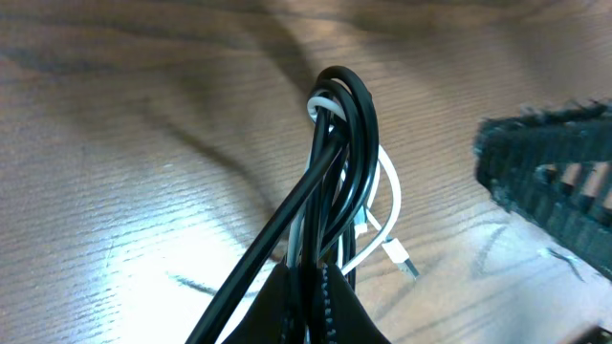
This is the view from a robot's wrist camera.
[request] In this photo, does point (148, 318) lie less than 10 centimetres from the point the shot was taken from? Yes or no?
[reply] no
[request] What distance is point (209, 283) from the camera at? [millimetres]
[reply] 187 millimetres
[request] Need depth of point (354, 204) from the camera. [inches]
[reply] 3.9 inches
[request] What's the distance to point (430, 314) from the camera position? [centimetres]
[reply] 27.4 centimetres
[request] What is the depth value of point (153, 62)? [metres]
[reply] 0.158 metres
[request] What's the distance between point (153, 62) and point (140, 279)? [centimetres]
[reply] 11.7 centimetres
